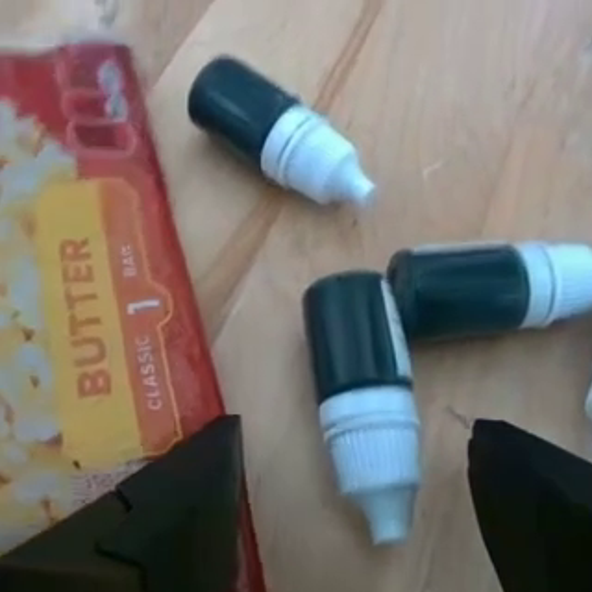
Give me the depth of the bottle at x=245, y=110. In mm, please.

Approx. 127 mm.

Let me know whether the bottle at x=245, y=110 exceeds 30 mm in width. True or false?

False.

Need to know how long the bottle at x=245, y=110 is before moving on. In mm, please.

Approx. 47 mm.

